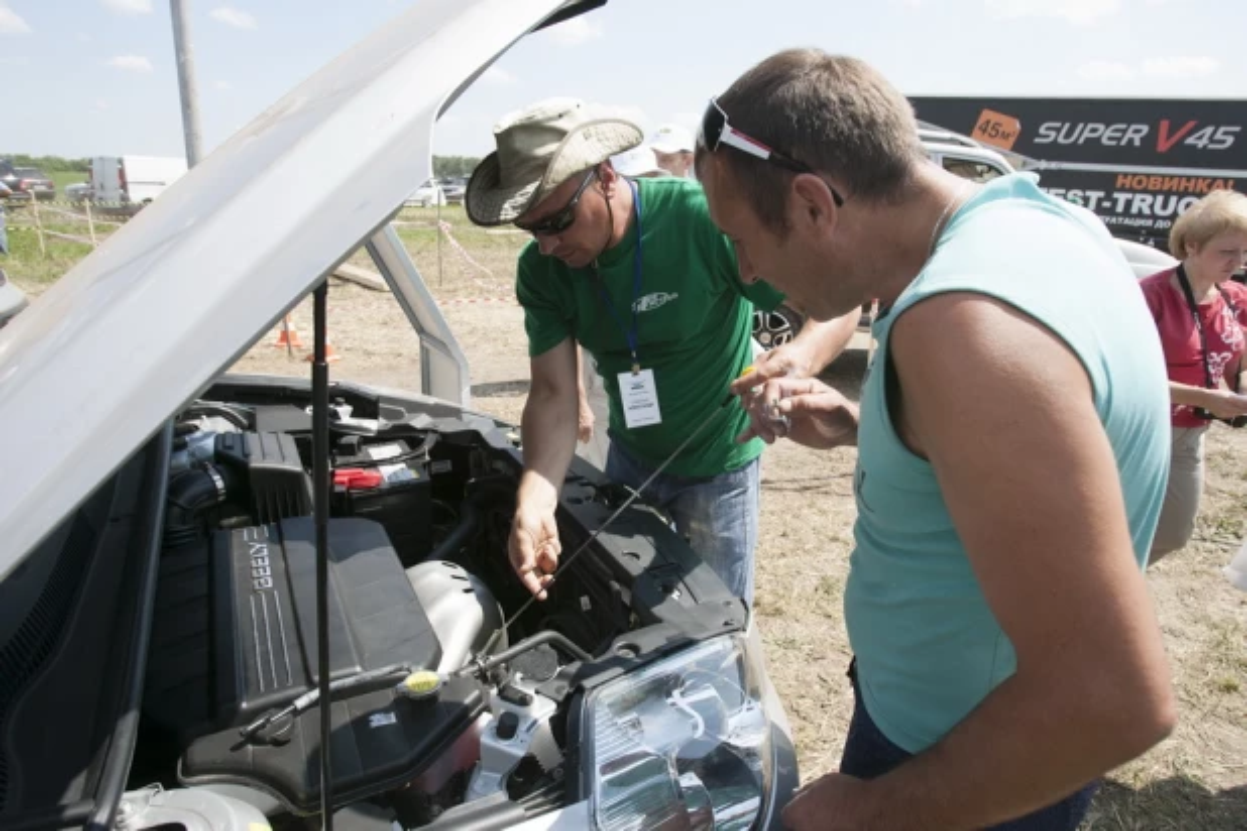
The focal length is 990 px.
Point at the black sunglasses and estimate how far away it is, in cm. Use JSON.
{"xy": [749, 146], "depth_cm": 103.0}
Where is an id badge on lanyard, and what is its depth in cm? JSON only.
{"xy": [636, 378], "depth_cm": 190.4}
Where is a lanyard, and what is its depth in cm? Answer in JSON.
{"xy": [634, 283], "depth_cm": 184.2}
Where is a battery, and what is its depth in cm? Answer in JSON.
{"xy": [386, 493], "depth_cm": 181.2}
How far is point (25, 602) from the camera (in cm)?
121.2
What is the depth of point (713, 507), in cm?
200.9
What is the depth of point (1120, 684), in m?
0.831
